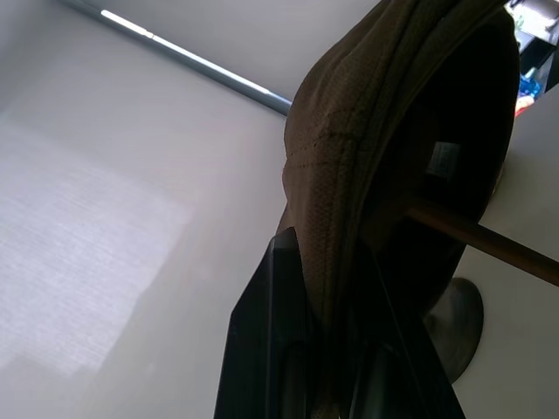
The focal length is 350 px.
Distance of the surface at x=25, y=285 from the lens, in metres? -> Depth: 0.641 metres.
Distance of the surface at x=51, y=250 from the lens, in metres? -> Depth: 0.673 metres.
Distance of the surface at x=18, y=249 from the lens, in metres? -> Depth: 0.660 metres.
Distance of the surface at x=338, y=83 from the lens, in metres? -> Depth: 0.070 metres.
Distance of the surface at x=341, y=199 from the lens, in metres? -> Depth: 0.063 metres.
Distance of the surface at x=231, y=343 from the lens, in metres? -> Depth: 0.058 metres.
